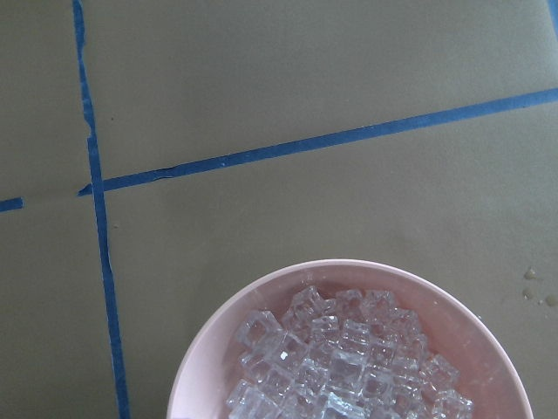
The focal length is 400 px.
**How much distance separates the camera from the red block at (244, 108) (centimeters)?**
Not in the image.

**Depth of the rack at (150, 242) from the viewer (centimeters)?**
No rack in this image.

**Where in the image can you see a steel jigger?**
Not in view.

